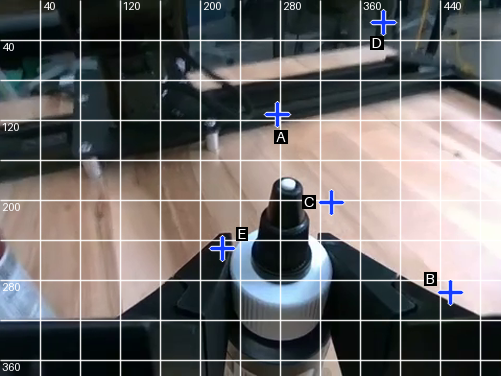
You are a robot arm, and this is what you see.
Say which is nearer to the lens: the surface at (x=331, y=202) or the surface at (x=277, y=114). I'd say the surface at (x=331, y=202).
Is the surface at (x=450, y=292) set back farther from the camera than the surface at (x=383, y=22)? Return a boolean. false
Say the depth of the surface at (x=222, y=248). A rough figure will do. Roughly 9 cm.
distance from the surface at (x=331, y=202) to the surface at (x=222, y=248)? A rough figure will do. About 17 cm apart.
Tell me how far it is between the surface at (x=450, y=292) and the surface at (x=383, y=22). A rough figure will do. It comes to 269 cm.
